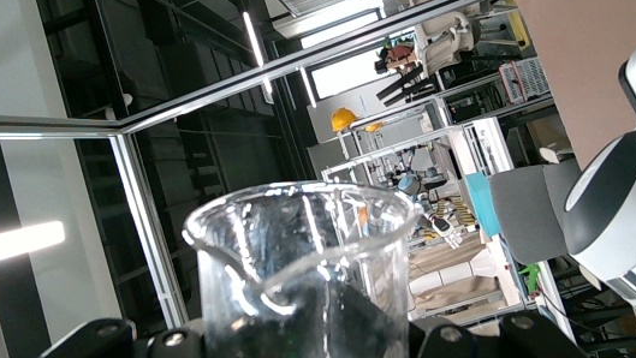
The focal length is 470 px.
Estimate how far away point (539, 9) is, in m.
1.093
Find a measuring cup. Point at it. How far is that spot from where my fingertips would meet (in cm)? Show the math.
Where the fingertips would meet: pixel (326, 289), depth: about 16.4 cm
Measuring cup: pixel (297, 292), depth: about 9.7 cm
Ahead = object depth - fingertip depth = 9.7 - 16.4 = -6.7 cm
Right of the fingertips: about -0.2 cm
Down from the fingertips: about -2.4 cm
Straight-line distance = sqrt(ahead^2 + right^2 + down^2) = sqrt((-6.7)^2 + (-0.2)^2 + (-2.4)^2) = 7.1 cm
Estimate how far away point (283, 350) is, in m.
0.092
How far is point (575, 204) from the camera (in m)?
0.265
